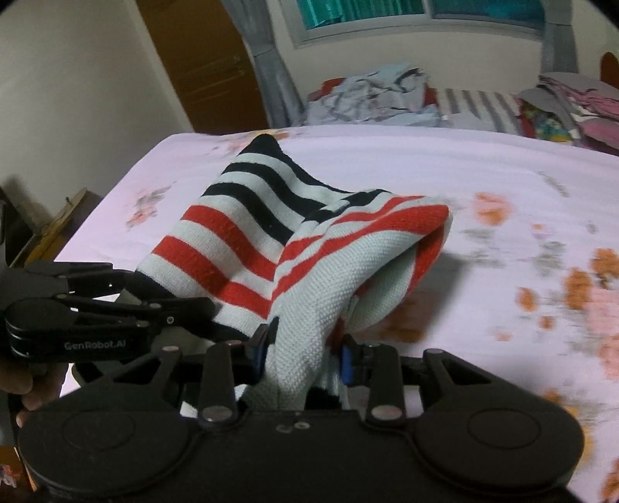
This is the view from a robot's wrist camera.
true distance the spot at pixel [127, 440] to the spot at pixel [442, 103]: 62.3 in.
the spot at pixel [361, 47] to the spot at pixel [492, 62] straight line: 31.6 in.
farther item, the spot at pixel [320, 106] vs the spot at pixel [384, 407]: The spot at pixel [320, 106].
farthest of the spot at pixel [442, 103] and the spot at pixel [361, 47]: The spot at pixel [361, 47].
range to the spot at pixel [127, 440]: 1.6 in.
